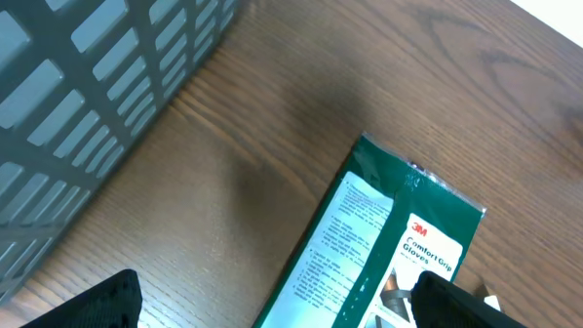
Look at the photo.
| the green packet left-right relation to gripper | Right. |
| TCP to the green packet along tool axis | 6 inches. |
